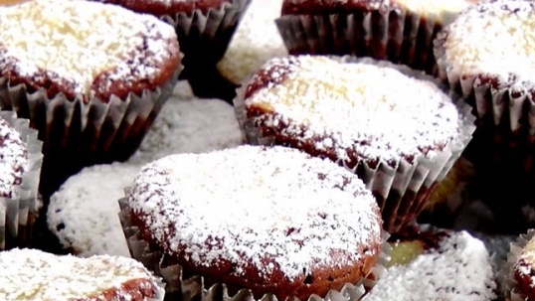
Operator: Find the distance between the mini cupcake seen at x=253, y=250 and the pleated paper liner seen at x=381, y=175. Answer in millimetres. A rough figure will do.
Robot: around 43 mm
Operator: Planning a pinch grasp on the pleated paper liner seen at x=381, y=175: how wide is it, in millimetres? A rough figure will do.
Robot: around 44 mm
